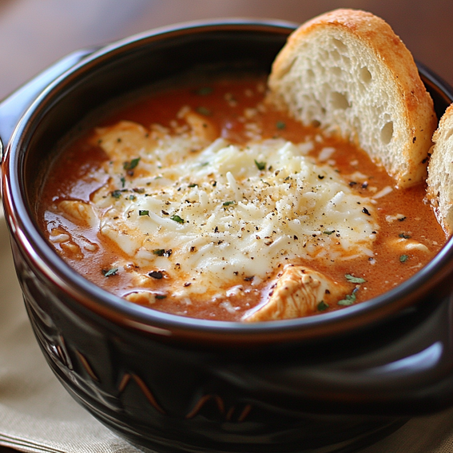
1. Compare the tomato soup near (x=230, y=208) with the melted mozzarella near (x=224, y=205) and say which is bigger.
tomato soup
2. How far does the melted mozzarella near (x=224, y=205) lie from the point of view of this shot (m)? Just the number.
0.243
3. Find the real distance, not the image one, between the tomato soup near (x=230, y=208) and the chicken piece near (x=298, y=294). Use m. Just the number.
0.038
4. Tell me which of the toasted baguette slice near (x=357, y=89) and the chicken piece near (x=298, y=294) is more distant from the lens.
toasted baguette slice
